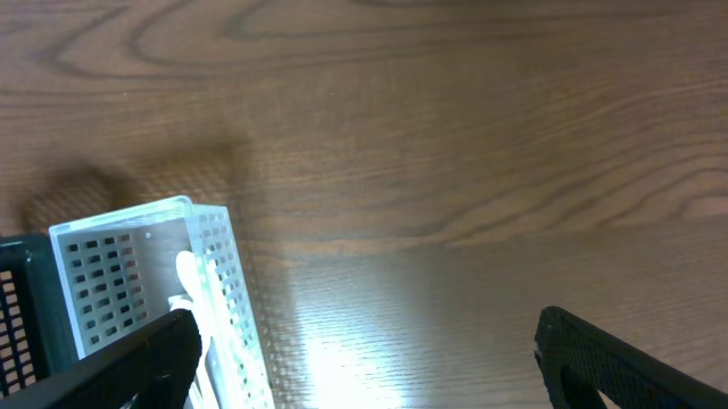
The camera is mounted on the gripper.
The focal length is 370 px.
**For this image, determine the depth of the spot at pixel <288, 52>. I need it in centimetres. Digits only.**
37.0

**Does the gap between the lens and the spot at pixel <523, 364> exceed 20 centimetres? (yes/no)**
Yes

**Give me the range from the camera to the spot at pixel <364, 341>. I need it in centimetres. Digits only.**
37.2

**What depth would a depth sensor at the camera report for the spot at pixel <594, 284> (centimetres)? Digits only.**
35.4

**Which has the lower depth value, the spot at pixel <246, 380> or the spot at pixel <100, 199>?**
spot at pixel <246, 380>

